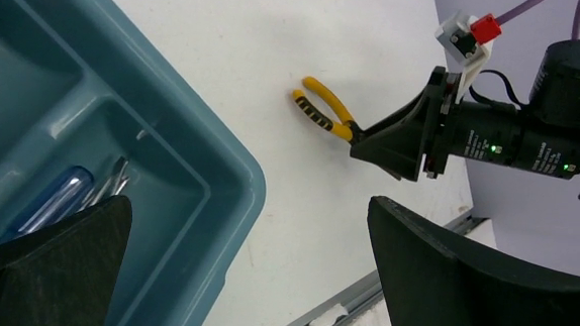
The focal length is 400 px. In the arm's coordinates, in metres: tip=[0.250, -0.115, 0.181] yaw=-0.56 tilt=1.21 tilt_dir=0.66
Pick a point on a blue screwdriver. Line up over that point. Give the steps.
Blue screwdriver: pixel (50, 205)
Where the gripper would land: (83, 220)
Offset right in the picture: about -0.029 m
Offset up in the picture: about 0.007 m
Picture right, in the arm's axes = (cos(yaw), sin(yaw)) = (cos(-0.56), sin(-0.56)) = (0.847, -0.531)
Picture up, in the arm's axes = (-sin(yaw), cos(yaw)) = (0.531, 0.847)
Move = offset right * picture right + offset up * picture up = -0.029 * (0.847, -0.531) + 0.007 * (0.531, 0.847) = (-0.021, 0.021) m
New position = tip + move = (0.250, -0.115) + (-0.021, 0.021) = (0.229, -0.094) m
Distance to move = sqrt((-0.021)^2 + 0.021^2) = 0.030 m
Lined up already (within 0.02 m)? 0.030 >= 0.02, so no
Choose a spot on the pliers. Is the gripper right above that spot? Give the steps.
Pliers: pixel (339, 128)
Where the gripper would land: (83, 220)
Offset right in the picture: about 0.259 m
Offset up in the picture: about 0.108 m
Picture right, in the arm's axes = (cos(yaw), sin(yaw)) = (cos(-0.56), sin(-0.56)) = (0.847, -0.531)
Picture up, in the arm's axes = (-sin(yaw), cos(yaw)) = (0.531, 0.847)
Move = offset right * picture right + offset up * picture up = 0.259 * (0.847, -0.531) + 0.108 * (0.531, 0.847) = (0.277, -0.046) m
New position = tip + move = (0.250, -0.115) + (0.277, -0.046) = (0.527, -0.161) m
Distance to move = sqrt(0.277^2 + (-0.046)^2) = 0.281 m
Lined up (within 0.02 m)? 0.281 >= 0.02, so no
